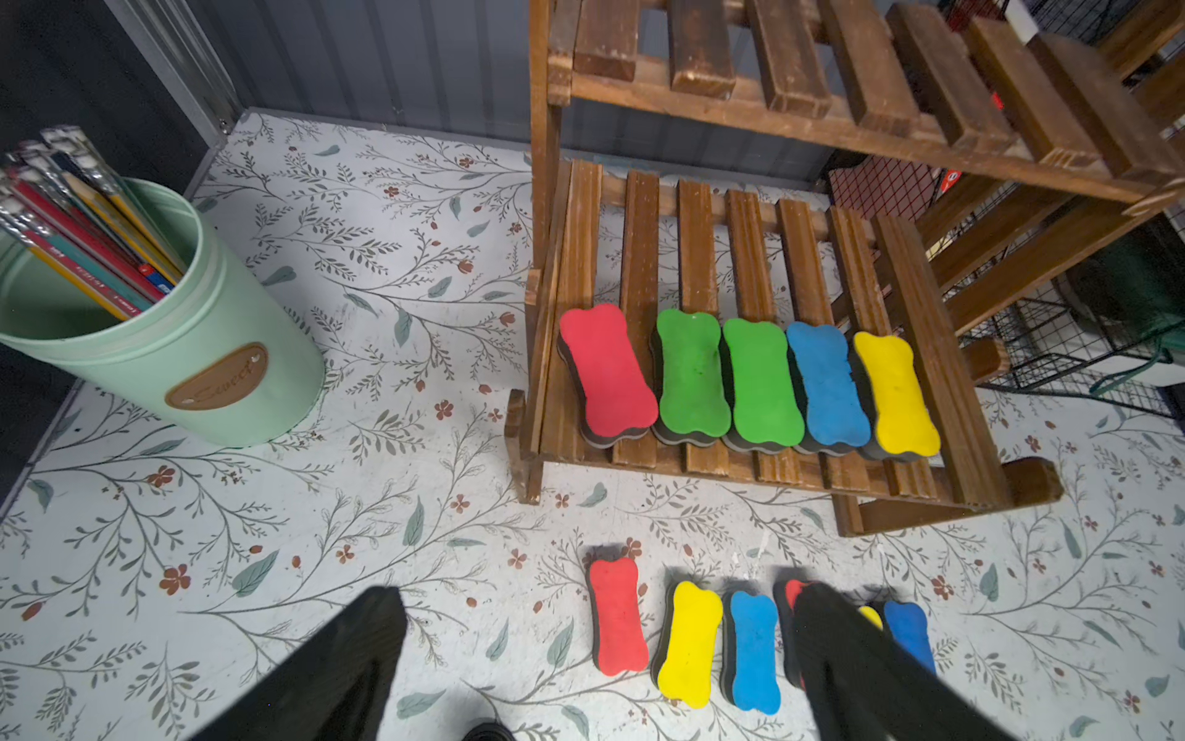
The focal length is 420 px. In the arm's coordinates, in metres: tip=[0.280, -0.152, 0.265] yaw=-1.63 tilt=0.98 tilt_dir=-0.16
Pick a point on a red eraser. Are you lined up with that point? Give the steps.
Red eraser: at (623, 654)
Going straight down, the gripper lands at: (546, 610)
Offset right in the picture ≈ 0.054 m
Offset up in the picture ≈ -0.026 m
Picture right, in the arm's axes = (cos(yaw), sin(yaw)) = (cos(-1.63), sin(-1.63)) = (-0.059, -0.998)
Picture up, in the arm's axes = (-sin(yaw), cos(yaw)) = (0.998, -0.059)
Move = offset right × picture right + offset up × picture up = 0.054 × (-0.059, -0.998) + (-0.026) × (0.998, -0.059) = (-0.029, -0.052) m
Goal = tip + move = (0.280, -0.152) + (-0.029, -0.052) = (0.251, -0.204) m
Distance to move = √((-0.029)² + (-0.052)²) = 0.060 m
Lined up (within 0.02 m)? 0.060 ≥ 0.02, so no
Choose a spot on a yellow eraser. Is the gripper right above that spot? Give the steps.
Yellow eraser: at (685, 675)
Going straight down, the gripper lands at: (546, 610)
Offset right in the picture ≈ 0.098 m
Offset up in the picture ≈ -0.038 m
Picture right, in the arm's axes = (cos(yaw), sin(yaw)) = (cos(-1.63), sin(-1.63)) = (-0.059, -0.998)
Picture up, in the arm's axes = (-sin(yaw), cos(yaw)) = (0.998, -0.059)
Move = offset right × picture right + offset up × picture up = 0.098 × (-0.059, -0.998) + (-0.038) × (0.998, -0.059) = (-0.044, -0.096) m
Goal = tip + move = (0.280, -0.152) + (-0.044, -0.096) = (0.236, -0.248) m
Distance to move = √((-0.044)² + (-0.096)²) = 0.106 m
Lined up (within 0.02 m)? 0.106 ≥ 0.02, so no
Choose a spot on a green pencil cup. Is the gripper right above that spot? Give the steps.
Green pencil cup: at (212, 359)
Going straight down, the gripper lands at: (546, 610)
Offset right in the picture ≈ -0.215 m
Offset up in the picture ≈ 0.127 m
Picture right, in the arm's axes = (cos(yaw), sin(yaw)) = (cos(-1.63), sin(-1.63)) = (-0.059, -0.998)
Picture up, in the arm's axes = (-sin(yaw), cos(yaw)) = (0.998, -0.059)
Move = offset right × picture right + offset up × picture up = -0.215 × (-0.059, -0.998) + 0.127 × (0.998, -0.059) = (0.139, 0.207) m
Goal = tip + move = (0.280, -0.152) + (0.139, 0.207) = (0.419, 0.055) m
Distance to move = √(0.139² + 0.207²) = 0.249 m
Lined up (within 0.02 m)? 0.249 ≥ 0.02, so no
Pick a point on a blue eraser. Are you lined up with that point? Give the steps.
Blue eraser: at (750, 608)
Going straight down, the gripper lands at: (546, 610)
Offset right in the picture ≈ 0.154 m
Offset up in the picture ≈ 0.001 m
Picture right, in the arm's axes = (cos(yaw), sin(yaw)) = (cos(-1.63), sin(-1.63)) = (-0.059, -0.998)
Picture up, in the arm's axes = (-sin(yaw), cos(yaw)) = (0.998, -0.059)
Move = offset right × picture right + offset up × picture up = 0.154 × (-0.059, -0.998) + 0.001 × (0.998, -0.059) = (-0.008, -0.154) m
Goal = tip + move = (0.280, -0.152) + (-0.008, -0.154) = (0.272, -0.306) m
Distance to move = √((-0.008)² + (-0.154)²) = 0.154 m
Lined up (within 0.02 m)? 0.154 ≥ 0.02, so no
